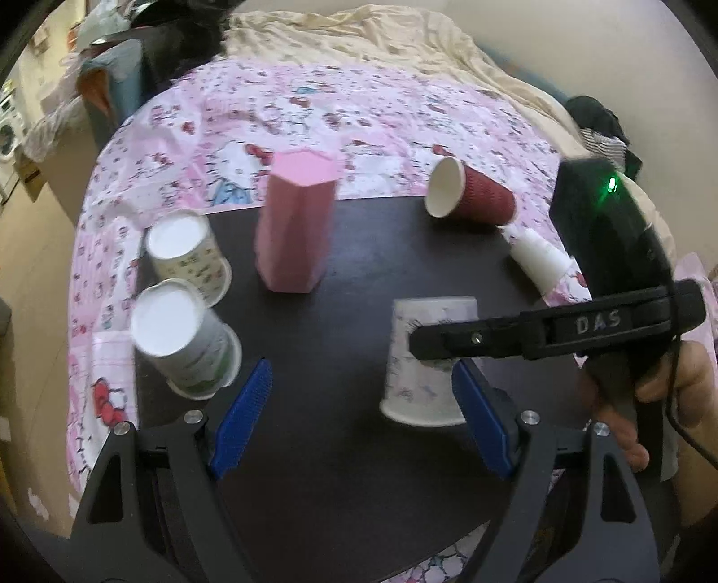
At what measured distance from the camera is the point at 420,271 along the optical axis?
30.8cm

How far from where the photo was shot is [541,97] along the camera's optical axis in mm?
680

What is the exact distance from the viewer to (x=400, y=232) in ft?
1.101

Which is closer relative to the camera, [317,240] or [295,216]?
[295,216]

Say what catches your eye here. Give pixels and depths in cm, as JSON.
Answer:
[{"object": "patterned cloth", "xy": [278, 108], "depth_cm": 42.3}]

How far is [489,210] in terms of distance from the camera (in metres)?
0.336

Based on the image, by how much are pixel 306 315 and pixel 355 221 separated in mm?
138

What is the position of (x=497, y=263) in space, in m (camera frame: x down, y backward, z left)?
(-0.034, -0.349, -0.189)

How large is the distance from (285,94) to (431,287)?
0.491m

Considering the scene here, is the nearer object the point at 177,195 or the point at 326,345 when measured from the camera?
the point at 326,345

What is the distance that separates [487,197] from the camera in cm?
32.3

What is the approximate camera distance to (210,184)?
296 millimetres

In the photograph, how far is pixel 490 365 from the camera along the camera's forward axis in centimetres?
26.4

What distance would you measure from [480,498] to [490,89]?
1234mm

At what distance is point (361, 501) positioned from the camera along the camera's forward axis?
0.168m

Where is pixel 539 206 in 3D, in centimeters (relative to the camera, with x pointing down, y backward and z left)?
(-15.7, -44.0, -34.8)

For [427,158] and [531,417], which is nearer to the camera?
[531,417]

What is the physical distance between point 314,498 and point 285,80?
76.6 cm
